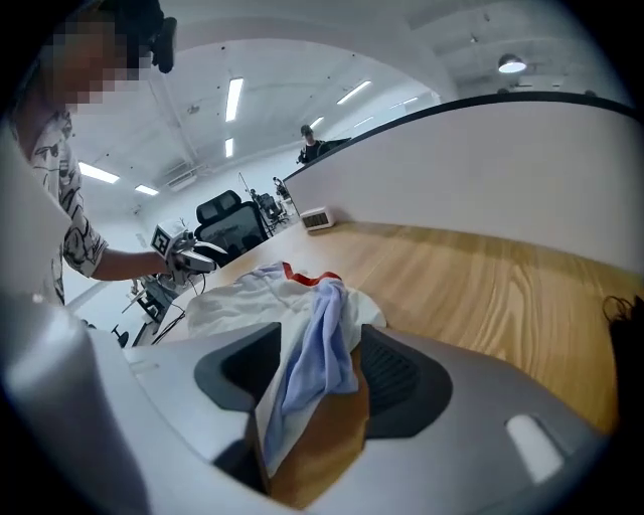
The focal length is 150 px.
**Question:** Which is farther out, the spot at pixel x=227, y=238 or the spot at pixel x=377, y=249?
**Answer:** The spot at pixel x=227, y=238.

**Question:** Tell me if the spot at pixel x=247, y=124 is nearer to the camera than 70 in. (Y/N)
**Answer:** N.

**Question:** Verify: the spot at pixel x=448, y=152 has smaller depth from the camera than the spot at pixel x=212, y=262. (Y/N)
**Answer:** Y.

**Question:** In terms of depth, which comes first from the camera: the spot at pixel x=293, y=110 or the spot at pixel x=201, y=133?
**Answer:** The spot at pixel x=201, y=133.

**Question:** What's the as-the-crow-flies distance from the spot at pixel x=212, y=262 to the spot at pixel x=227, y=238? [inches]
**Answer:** 34.0 in.

